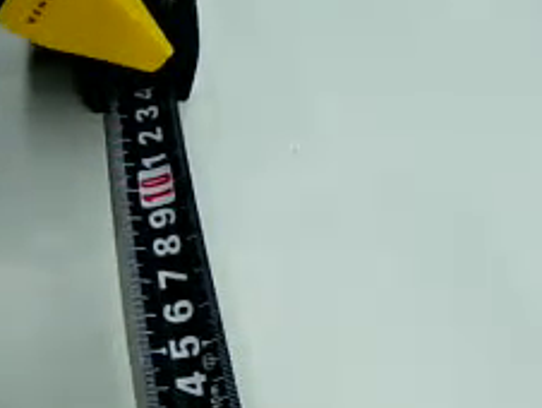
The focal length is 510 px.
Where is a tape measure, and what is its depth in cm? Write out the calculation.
Pixel: (188, 394)
Endpoints: (129, 327), (216, 308)
Size in the image = √((216 - 129)² + (327 - 308)²) = 89 px
Physical size ≈ 2.3 cm
Distance from the camera = focal length × physical size / size in the image = 510 × 2.3 / 89 = 13.2 cm
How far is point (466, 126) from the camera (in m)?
0.176
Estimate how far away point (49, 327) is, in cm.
14.5
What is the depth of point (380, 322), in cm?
14.6
